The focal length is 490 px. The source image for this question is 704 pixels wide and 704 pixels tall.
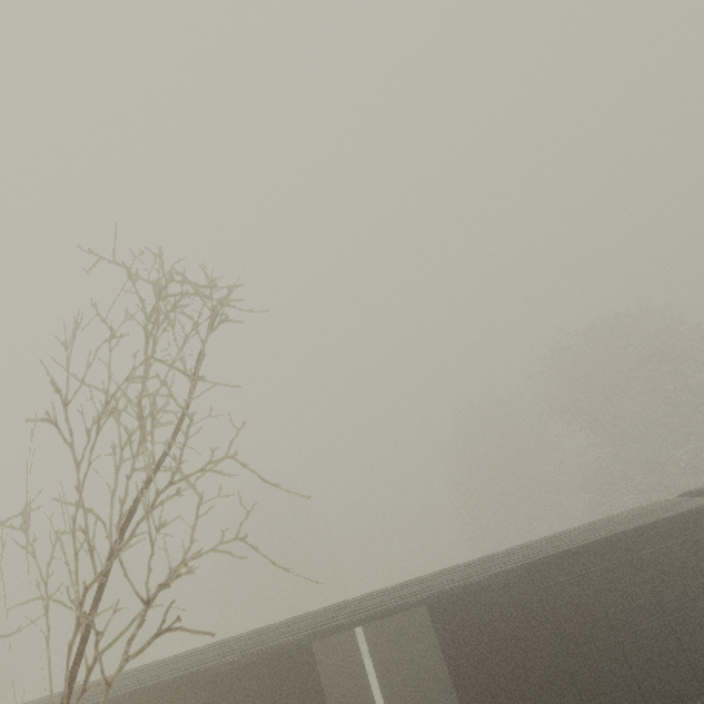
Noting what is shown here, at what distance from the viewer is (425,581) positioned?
1217 cm

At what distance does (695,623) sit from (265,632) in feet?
32.7

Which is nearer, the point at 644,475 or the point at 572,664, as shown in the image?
the point at 572,664

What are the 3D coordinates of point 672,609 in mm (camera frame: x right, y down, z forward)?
(7372, 6056, 11654)

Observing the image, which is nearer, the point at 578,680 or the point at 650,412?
the point at 578,680

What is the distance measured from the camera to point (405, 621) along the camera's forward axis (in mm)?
13896

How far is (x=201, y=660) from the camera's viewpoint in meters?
10.5

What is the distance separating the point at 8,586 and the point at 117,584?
13.4 metres

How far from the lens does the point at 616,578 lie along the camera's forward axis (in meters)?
11.8

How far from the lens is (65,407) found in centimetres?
502

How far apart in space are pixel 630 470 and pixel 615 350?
371 inches

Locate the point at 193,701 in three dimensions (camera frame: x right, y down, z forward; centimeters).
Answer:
(-341, 754, 977)

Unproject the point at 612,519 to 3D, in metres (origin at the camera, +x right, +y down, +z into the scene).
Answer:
(6.92, 4.62, 13.54)

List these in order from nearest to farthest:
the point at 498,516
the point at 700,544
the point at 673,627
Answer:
the point at 673,627 < the point at 700,544 < the point at 498,516

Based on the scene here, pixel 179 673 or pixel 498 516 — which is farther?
pixel 498 516

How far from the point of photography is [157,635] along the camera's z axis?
13.9 feet

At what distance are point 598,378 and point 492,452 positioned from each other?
18.4 meters

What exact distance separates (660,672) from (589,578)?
2.30 m

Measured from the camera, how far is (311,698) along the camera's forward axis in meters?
10.0

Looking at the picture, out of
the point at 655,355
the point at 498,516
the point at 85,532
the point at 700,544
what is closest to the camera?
the point at 85,532
